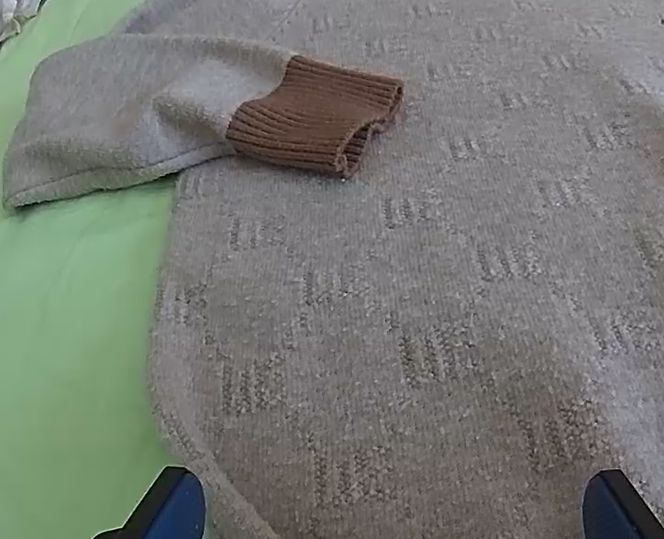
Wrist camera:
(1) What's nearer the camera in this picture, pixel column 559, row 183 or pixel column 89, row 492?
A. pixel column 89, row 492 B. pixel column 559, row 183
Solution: A
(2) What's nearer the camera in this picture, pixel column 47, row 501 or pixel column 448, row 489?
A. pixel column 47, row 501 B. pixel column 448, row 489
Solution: B
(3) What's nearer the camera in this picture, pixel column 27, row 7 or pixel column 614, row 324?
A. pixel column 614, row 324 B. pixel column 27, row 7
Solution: A
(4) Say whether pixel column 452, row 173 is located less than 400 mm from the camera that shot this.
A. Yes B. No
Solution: A
